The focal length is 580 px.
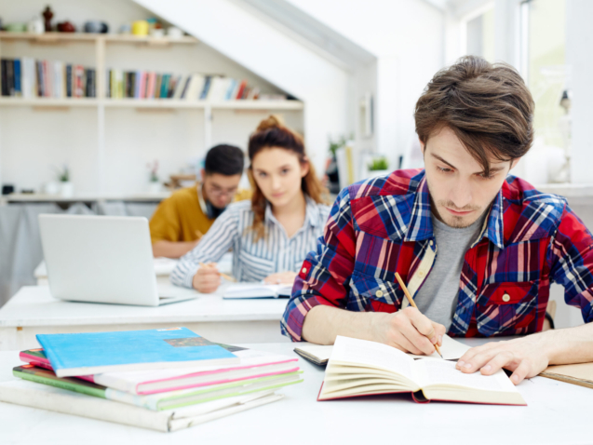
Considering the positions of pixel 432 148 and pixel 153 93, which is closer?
pixel 432 148

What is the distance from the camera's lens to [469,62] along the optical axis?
3.65 feet

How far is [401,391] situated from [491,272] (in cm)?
55

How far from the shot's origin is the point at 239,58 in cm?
461

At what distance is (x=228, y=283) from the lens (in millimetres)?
2166

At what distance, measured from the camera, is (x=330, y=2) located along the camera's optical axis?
128 inches

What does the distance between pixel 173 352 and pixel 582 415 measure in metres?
0.57

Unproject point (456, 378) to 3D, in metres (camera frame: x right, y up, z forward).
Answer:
(0.24, -0.23, 0.87)

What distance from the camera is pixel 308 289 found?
4.26 feet

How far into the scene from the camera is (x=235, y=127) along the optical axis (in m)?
5.16

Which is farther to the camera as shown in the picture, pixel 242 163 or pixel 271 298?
pixel 242 163

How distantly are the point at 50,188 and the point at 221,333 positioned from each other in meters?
3.61

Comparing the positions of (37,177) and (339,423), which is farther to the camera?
(37,177)

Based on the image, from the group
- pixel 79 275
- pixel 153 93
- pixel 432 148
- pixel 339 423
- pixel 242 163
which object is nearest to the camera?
pixel 339 423

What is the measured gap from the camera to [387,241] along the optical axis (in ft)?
4.24

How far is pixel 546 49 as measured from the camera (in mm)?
2383

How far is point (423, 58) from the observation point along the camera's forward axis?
333 cm

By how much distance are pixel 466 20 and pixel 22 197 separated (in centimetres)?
357

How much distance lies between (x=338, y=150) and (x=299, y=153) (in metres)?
1.85

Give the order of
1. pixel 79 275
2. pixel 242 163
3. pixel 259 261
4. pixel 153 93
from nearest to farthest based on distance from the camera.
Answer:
pixel 79 275
pixel 259 261
pixel 242 163
pixel 153 93

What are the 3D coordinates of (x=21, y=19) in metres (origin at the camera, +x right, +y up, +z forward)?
(-2.33, 1.72, 4.88)

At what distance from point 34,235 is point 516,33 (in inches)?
121

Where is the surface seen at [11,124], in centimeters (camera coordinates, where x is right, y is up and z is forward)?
(-245, 84, 494)
